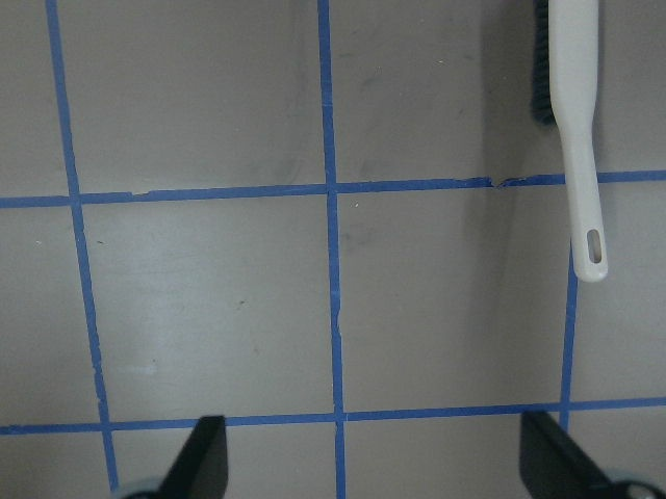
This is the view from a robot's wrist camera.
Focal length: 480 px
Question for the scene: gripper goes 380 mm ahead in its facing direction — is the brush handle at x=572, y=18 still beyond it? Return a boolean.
False
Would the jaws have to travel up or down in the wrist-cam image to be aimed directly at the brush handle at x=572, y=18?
Up.
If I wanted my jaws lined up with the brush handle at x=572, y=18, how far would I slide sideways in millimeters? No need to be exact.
Right 179 mm.
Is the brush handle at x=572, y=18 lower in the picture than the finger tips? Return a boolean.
False.
